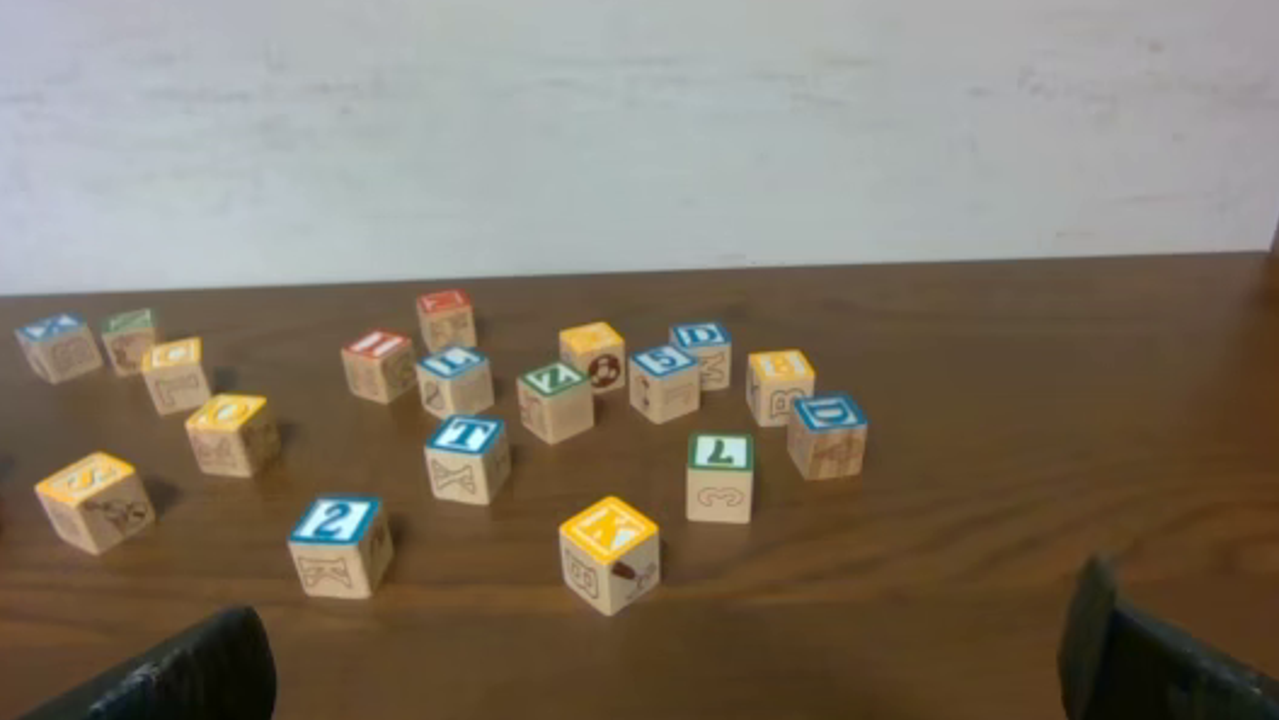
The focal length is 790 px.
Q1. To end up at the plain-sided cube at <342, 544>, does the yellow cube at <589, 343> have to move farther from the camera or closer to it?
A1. Closer

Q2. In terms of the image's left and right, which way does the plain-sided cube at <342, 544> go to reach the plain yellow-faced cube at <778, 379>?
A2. Right

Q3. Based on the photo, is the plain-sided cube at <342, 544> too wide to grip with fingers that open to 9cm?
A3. No

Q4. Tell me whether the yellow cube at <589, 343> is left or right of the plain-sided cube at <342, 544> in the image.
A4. Right

